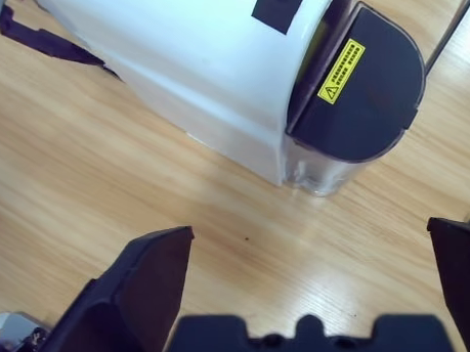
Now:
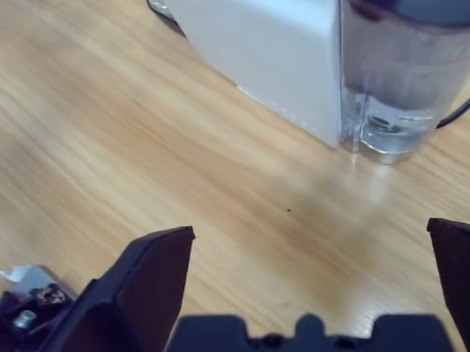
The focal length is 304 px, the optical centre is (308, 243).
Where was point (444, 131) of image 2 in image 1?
[361, 167]
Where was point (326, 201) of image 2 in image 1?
[276, 229]
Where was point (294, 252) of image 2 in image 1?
[255, 272]
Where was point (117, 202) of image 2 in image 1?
[86, 245]
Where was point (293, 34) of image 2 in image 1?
[248, 136]
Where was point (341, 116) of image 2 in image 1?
[284, 172]
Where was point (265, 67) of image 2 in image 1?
[220, 137]
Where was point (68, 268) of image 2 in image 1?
[47, 310]
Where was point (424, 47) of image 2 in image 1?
[341, 165]
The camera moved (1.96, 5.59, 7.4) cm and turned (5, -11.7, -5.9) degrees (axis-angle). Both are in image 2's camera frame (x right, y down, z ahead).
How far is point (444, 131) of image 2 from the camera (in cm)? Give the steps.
Match in image 1: (361, 167)
Lens distortion: small
Corrected for the turn = (361, 167) rotated by (-5, 11.7, 5.9) degrees = (433, 200)
Shift in y = 200 - 131 = 69 px
Pixels from centre = 200 - 243 = -43 px
Depth = (focal length · move down - pixels from centre · move ahead) / shift = (304 · 5.59 - (-43) · 7.4) / 69 = (1699.36 - (-318.2)) / 69 = 2017.56 / 69 = 29.2 cm
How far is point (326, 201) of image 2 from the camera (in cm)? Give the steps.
Match in image 1: (276, 229)
Lens distortion: small
Corrected for the turn = (276, 229) rotated by (-5, 11.7, 5.9) degrees = (338, 256)
Shift in y = 256 - 201 = 55 px
Pixels from centre = 256 - 243 = 13 px
Depth = (focal length · move down - pixels from centre · move ahead) / shift = (304 · 5.59 - 13 · 7.4) / 55 = (1699.36 - 96.2) / 55 = 1603.16 / 55 = 29.1 cm
